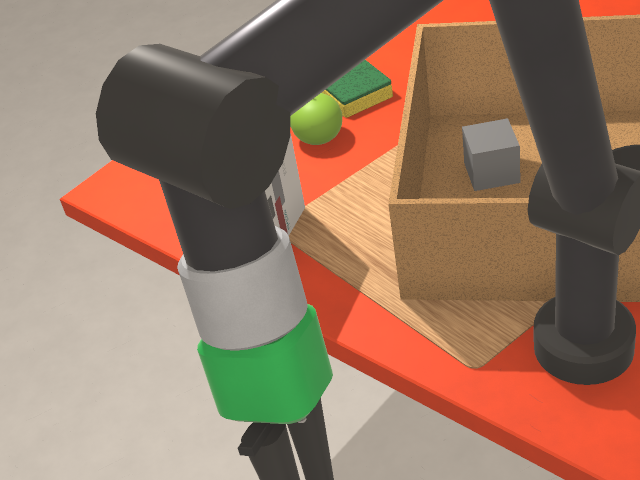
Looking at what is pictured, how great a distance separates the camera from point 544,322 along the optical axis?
915 mm

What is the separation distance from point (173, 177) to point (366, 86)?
30.03 inches

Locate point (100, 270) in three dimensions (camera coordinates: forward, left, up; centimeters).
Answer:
(221.1, 46.0, -6.4)

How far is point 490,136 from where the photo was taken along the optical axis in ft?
3.58

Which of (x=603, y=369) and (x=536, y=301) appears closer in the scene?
(x=603, y=369)

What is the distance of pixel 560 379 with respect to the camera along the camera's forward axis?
905mm

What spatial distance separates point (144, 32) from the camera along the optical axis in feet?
9.63

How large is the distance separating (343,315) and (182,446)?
917 mm

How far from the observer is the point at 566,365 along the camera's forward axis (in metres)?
0.89

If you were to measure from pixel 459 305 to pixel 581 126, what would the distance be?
326mm

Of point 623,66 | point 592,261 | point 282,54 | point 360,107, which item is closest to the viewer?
point 282,54

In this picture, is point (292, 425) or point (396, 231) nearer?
point (292, 425)

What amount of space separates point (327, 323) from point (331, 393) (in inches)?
35.34

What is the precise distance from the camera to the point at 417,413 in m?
1.82

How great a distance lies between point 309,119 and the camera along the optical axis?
117.3 centimetres

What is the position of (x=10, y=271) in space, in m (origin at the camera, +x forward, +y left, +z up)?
(2.250, 0.661, -0.067)

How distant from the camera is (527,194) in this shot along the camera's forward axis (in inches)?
42.88
